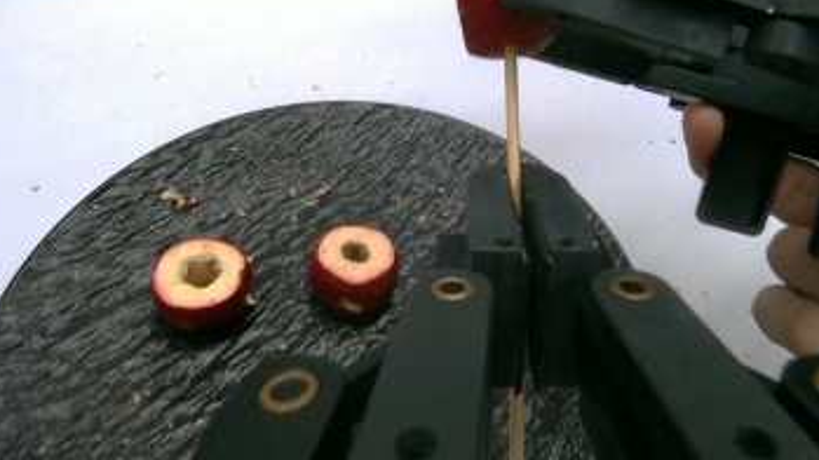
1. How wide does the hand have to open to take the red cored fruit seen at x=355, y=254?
2.9 centimetres
